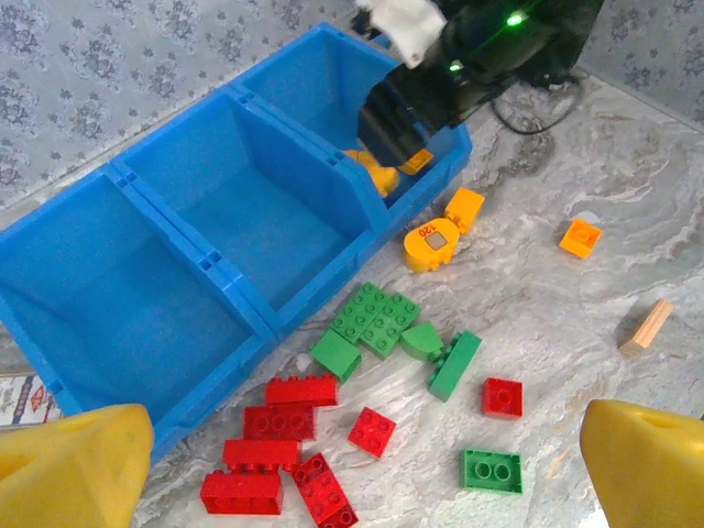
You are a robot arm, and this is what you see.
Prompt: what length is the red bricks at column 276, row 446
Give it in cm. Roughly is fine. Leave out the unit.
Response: 7

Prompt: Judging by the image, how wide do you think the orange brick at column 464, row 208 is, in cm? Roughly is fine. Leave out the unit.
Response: 3

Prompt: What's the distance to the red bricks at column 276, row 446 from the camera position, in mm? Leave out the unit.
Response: 369

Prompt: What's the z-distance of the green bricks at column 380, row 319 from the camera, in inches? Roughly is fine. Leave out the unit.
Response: 17

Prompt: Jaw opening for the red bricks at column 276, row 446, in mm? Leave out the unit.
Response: 21

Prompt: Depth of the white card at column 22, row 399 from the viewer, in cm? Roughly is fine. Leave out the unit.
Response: 41

